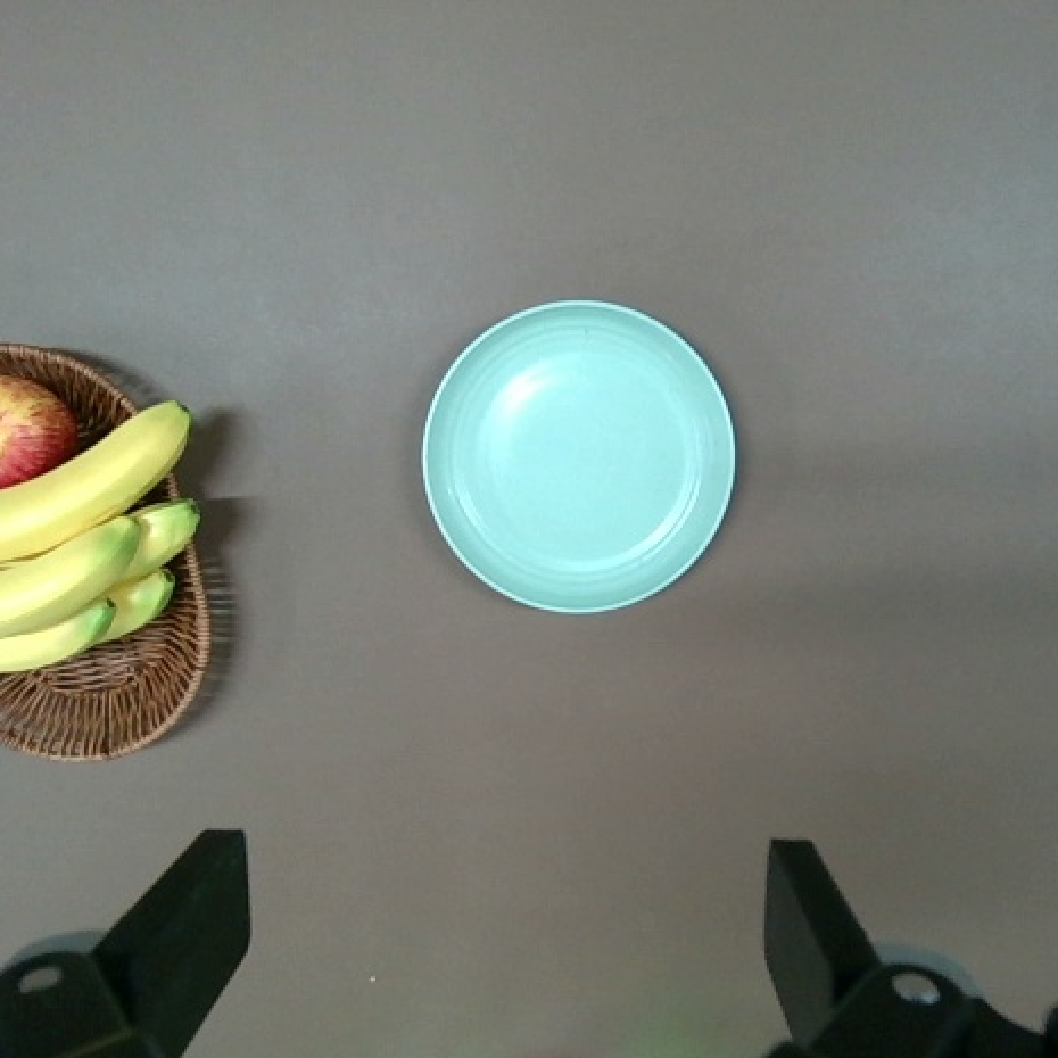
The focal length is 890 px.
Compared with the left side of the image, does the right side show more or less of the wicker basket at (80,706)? Less.
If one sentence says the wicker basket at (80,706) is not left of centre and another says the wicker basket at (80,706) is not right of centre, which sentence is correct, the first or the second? The second.
